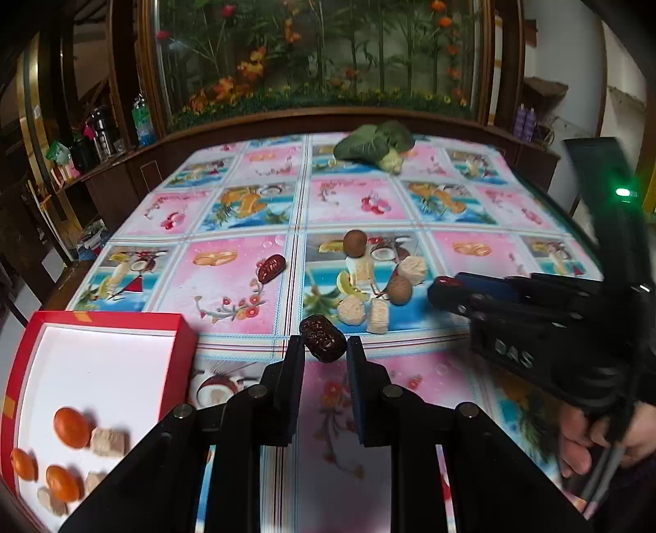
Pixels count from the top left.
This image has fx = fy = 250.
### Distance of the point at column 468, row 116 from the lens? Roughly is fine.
The image puts the point at column 468, row 116 at a depth of 1.03 m.

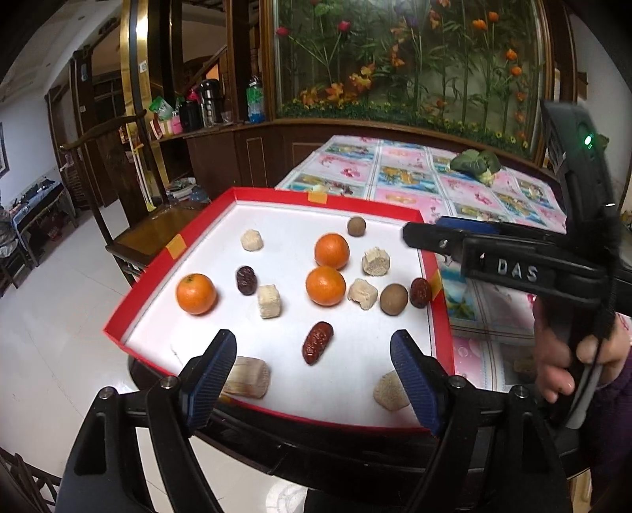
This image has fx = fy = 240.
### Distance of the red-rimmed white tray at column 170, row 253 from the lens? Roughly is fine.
The image puts the red-rimmed white tray at column 170, row 253 at a depth of 0.22 m.

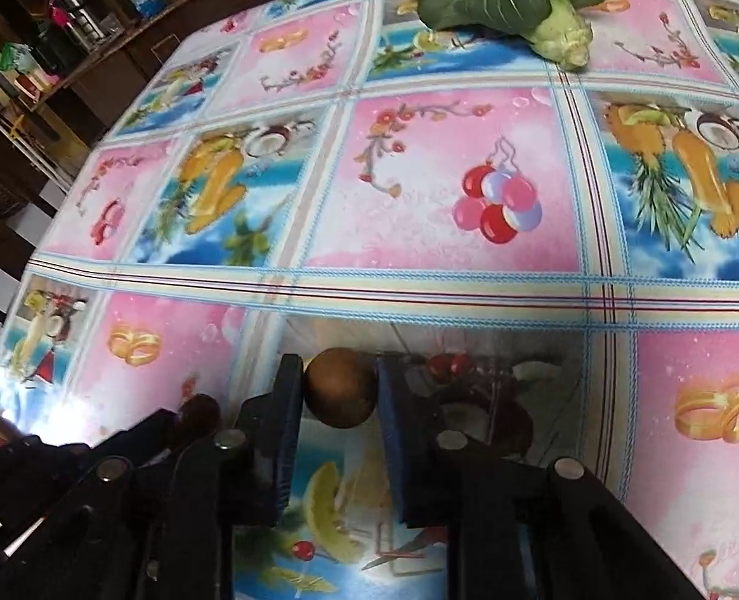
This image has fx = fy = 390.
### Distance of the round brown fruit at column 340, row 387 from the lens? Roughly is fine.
The image puts the round brown fruit at column 340, row 387 at a depth of 0.11 m.

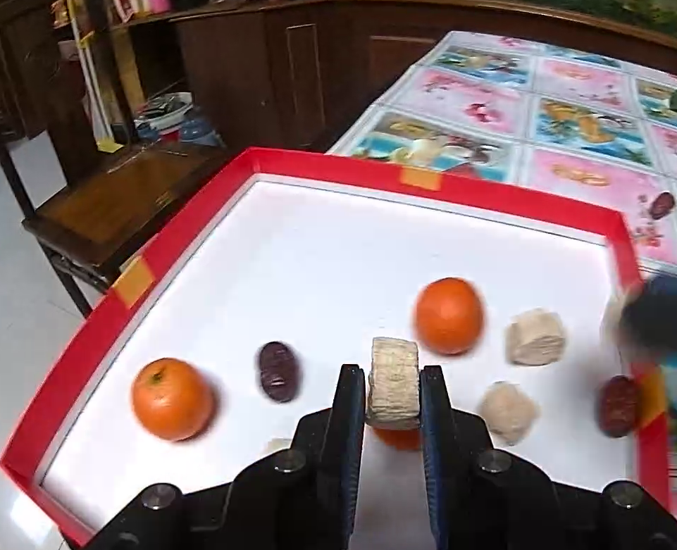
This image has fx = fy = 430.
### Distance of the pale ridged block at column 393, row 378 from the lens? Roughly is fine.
The image puts the pale ridged block at column 393, row 378 at a depth of 0.11 m.

